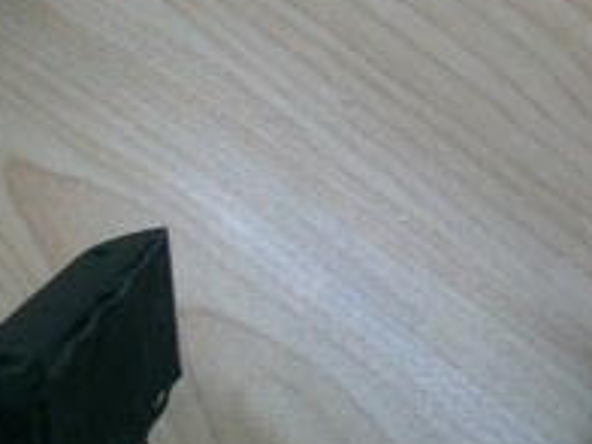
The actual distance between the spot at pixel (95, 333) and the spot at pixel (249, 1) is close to 11.9 centimeters.
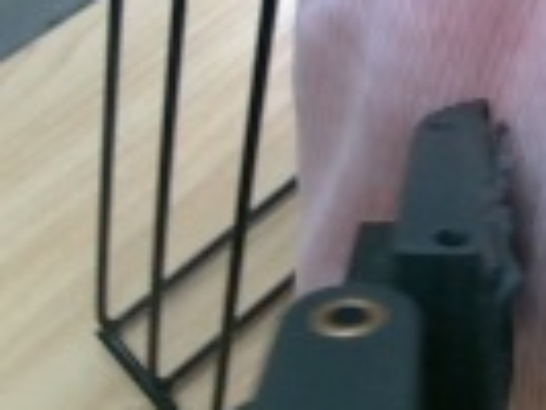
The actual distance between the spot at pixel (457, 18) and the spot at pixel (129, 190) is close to 24.5 centimeters.
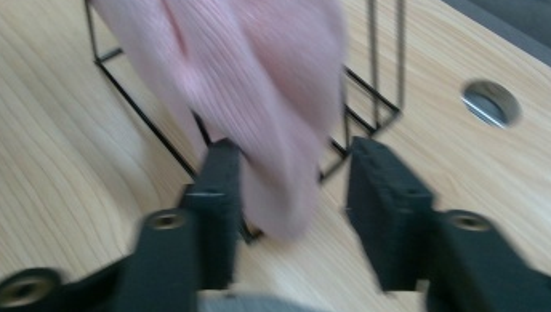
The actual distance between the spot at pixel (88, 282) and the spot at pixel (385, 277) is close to 6.2 centimeters.
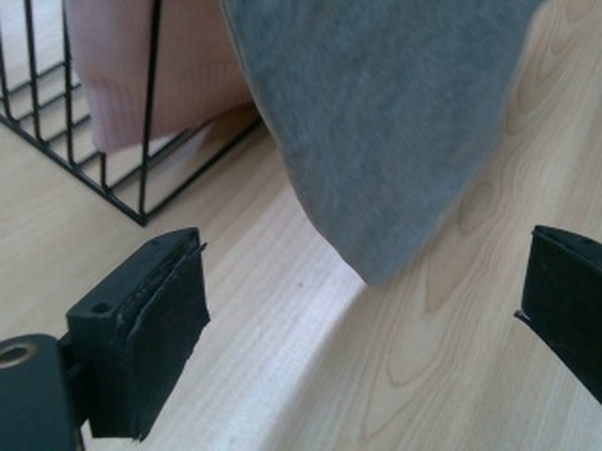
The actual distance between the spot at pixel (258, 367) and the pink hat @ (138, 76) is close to 15.2 centimeters.
